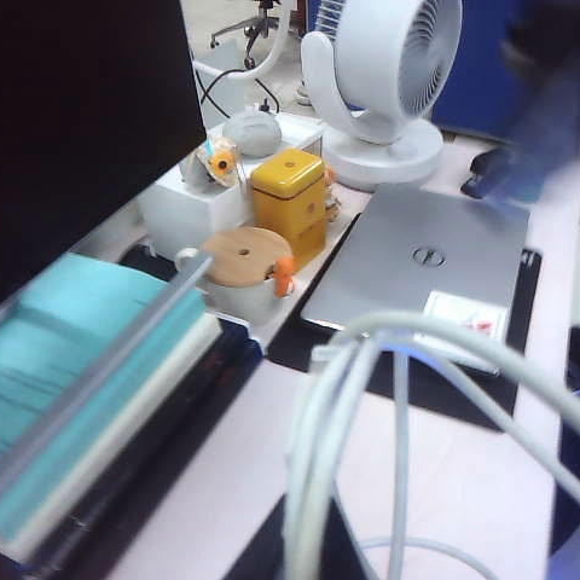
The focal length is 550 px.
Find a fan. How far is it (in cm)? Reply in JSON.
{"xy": [382, 73], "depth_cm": 72.9}
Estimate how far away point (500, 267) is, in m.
0.70
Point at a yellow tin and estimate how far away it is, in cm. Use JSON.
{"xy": [289, 192], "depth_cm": 63.8}
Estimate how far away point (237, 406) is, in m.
0.56
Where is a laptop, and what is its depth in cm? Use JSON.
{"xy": [429, 259], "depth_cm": 71.4}
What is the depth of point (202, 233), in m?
0.65
